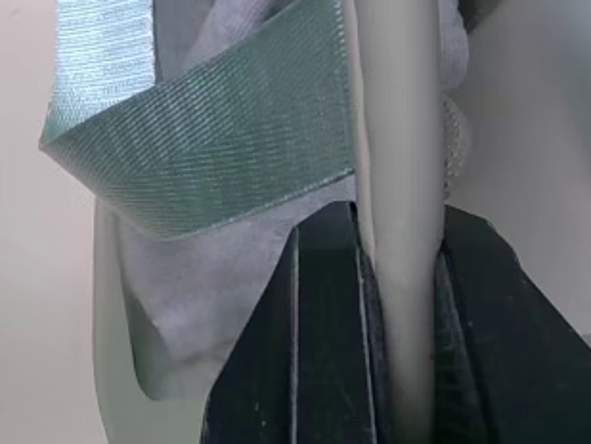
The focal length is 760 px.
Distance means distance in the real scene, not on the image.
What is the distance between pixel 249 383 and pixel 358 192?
0.023m

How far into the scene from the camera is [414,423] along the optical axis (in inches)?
2.84

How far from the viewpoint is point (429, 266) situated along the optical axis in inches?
2.89

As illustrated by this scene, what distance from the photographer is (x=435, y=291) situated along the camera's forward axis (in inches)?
2.89

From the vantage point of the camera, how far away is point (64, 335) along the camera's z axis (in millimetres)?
211

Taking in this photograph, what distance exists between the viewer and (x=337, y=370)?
6.4cm

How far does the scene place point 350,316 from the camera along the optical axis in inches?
2.69

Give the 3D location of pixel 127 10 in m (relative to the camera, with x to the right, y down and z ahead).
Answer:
(-0.035, -0.044, 0.156)

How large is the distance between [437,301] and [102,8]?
0.118m

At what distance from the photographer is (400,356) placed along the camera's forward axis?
0.238 ft

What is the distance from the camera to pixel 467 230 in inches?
3.03

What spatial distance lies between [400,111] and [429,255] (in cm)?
1.4

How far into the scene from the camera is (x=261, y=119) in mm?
110

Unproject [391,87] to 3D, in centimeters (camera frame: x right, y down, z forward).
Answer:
(0.9, -1.3, 7.3)

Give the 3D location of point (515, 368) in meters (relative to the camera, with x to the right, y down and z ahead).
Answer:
(0.018, 0.012, 0.063)
